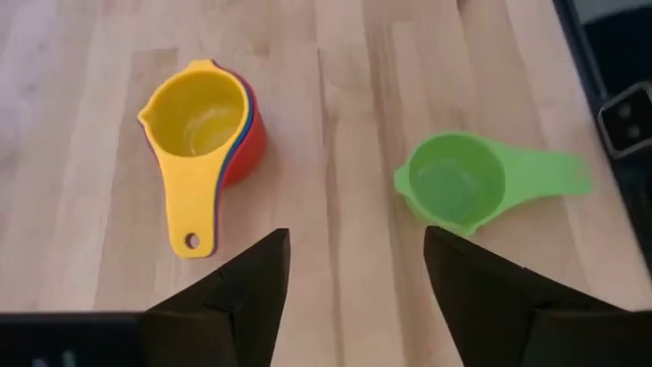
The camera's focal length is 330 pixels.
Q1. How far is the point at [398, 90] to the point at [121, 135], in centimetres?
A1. Approximately 26 centimeters.

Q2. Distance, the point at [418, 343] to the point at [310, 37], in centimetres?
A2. Approximately 29 centimeters.

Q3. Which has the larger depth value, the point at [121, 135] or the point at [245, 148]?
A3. The point at [121, 135].

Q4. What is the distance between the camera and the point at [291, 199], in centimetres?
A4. Approximately 27 centimeters.

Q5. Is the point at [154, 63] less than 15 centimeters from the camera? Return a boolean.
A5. False

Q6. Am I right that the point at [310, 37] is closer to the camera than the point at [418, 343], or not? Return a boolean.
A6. False

